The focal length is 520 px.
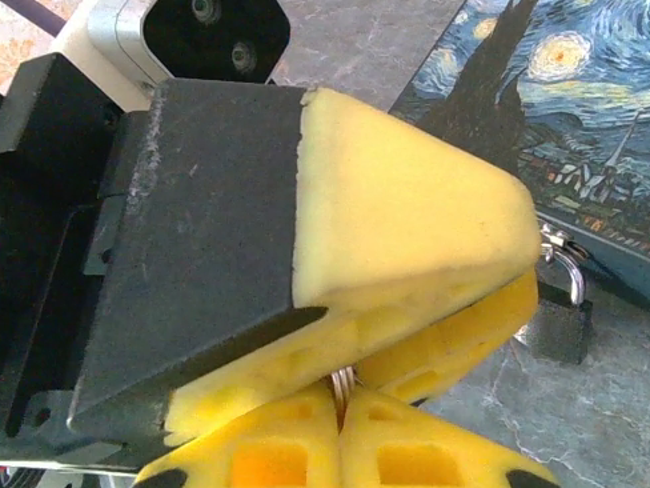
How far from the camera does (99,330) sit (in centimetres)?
7.2

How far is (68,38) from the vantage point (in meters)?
0.127

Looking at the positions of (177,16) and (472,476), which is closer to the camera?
(472,476)

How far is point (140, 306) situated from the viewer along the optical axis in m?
0.071

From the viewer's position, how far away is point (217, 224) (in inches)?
2.84

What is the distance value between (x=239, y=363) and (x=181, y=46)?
0.089 m

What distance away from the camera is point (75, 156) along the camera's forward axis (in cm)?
9.8

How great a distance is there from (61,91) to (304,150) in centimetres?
5.5

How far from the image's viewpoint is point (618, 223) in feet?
0.509

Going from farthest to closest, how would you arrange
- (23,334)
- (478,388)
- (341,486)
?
(478,388), (23,334), (341,486)

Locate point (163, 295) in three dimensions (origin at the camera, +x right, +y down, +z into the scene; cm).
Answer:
(-2.1, 0.7, 7.0)

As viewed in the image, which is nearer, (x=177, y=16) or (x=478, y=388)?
(x=177, y=16)

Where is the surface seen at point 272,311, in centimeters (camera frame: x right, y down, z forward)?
(-0.6, 0.8, 6.4)

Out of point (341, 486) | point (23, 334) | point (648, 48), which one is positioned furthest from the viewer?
point (648, 48)

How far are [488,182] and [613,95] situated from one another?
12.6 cm

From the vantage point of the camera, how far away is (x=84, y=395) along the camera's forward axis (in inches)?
2.70

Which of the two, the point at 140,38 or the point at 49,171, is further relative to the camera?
the point at 140,38

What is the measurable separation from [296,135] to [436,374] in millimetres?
53

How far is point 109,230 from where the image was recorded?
9.5cm

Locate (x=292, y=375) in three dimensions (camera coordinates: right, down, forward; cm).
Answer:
(-0.5, 1.9, 7.8)

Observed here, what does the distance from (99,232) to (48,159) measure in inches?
0.61

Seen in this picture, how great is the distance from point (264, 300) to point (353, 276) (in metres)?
0.011

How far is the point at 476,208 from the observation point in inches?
2.99
